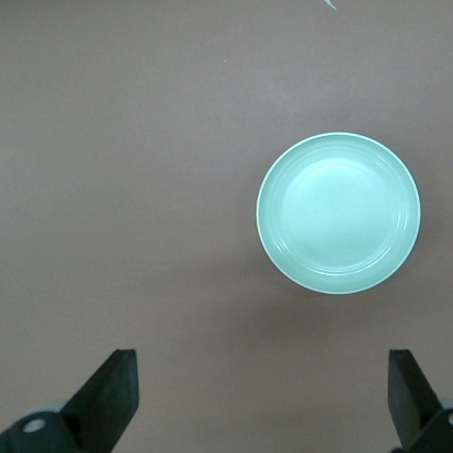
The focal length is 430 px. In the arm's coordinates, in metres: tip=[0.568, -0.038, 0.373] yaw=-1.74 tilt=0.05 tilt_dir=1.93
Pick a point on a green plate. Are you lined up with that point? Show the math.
Green plate: at (338, 211)
Going straight down, the gripper lands at: (296, 213)
Gap right in the picture ≈ 0.051 m
Gap up in the picture ≈ 0.002 m
Picture right, in the arm's axes = (cos(yaw), sin(yaw)) = (cos(-1.74), sin(-1.74)) = (-0.168, -0.986)
Picture up, in the arm's axes = (-sin(yaw), cos(yaw)) = (0.986, -0.168)
Move = gap right * picture right + gap up * picture up = 0.051 * (-0.168, -0.986) + 0.002 * (0.986, -0.168) = (-0.007, -0.051) m
New position = tip + move = (0.568, -0.038) + (-0.007, -0.051) = (0.561, -0.089) m
Distance to move = sqrt((-0.007)^2 + (-0.051)^2) = 0.051 m
Lined up (within 0.02 m)? 0.051 >= 0.02, so no
